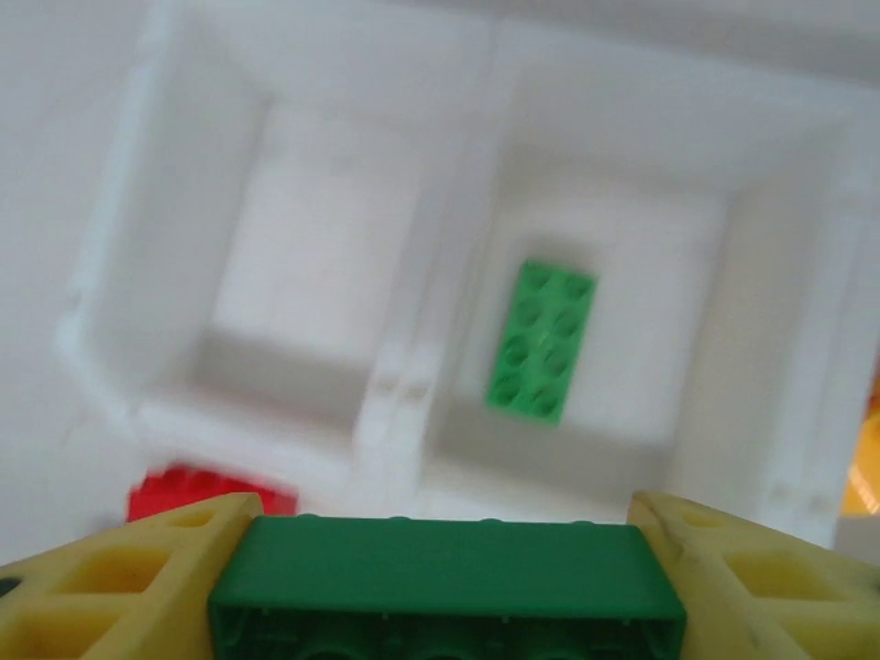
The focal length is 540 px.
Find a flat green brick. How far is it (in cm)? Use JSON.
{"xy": [541, 340], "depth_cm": 22.1}
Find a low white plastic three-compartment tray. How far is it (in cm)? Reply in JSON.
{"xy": [406, 371], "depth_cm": 17.1}
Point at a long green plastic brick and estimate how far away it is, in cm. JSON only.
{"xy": [447, 585], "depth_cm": 6.7}
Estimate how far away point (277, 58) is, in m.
0.236
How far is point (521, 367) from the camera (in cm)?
21.9
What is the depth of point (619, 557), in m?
0.074
